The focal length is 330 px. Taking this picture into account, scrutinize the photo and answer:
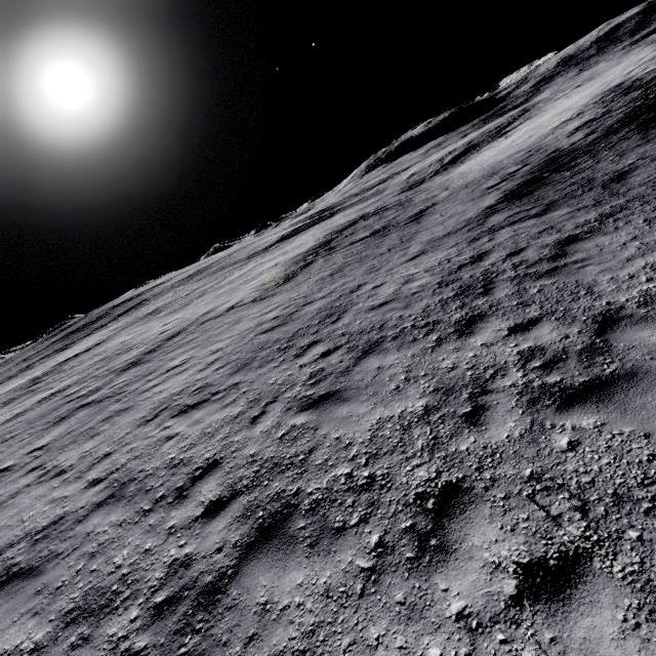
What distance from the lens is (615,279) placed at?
6.02 meters

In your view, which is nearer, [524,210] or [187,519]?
[187,519]

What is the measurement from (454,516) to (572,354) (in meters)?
3.05

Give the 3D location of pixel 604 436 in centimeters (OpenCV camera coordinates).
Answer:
(295, 115, 350)

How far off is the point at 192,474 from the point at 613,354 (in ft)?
22.4

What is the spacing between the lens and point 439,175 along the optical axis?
3200 centimetres

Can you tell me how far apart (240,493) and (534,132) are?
1161 inches

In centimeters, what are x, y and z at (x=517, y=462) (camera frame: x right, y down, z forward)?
(209, 149, 362)

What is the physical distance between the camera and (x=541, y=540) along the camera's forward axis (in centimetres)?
290

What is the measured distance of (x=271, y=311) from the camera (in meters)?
14.0

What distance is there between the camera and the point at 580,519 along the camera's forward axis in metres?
2.93

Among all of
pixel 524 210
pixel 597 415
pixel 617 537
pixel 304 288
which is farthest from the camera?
pixel 304 288

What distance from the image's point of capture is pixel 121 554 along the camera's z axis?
4.82 metres

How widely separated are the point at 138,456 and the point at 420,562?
21.7 ft

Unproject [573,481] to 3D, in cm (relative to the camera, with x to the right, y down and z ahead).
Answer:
(241, 151, 322)

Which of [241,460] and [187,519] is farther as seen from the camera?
[241,460]

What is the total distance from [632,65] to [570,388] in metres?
36.8

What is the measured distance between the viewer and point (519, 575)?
9.03 feet

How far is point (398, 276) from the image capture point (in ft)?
37.0

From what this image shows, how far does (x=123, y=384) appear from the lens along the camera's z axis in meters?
13.7

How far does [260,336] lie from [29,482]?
723 cm

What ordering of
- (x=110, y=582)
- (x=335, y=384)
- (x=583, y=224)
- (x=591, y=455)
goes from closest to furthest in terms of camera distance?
1. (x=591, y=455)
2. (x=110, y=582)
3. (x=335, y=384)
4. (x=583, y=224)

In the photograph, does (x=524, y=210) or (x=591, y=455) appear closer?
(x=591, y=455)
